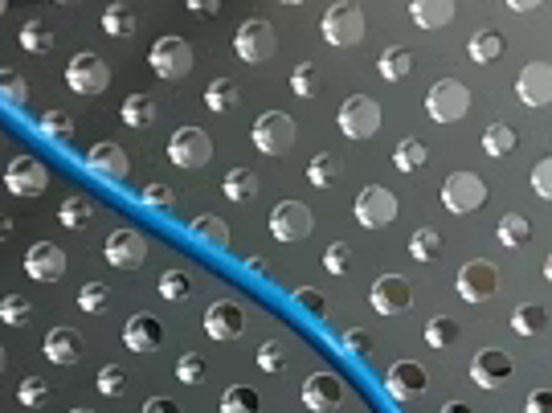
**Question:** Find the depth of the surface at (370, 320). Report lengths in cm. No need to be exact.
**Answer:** 28

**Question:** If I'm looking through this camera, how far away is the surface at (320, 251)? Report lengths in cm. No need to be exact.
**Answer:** 28

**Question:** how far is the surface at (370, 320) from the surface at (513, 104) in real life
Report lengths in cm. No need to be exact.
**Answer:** 6

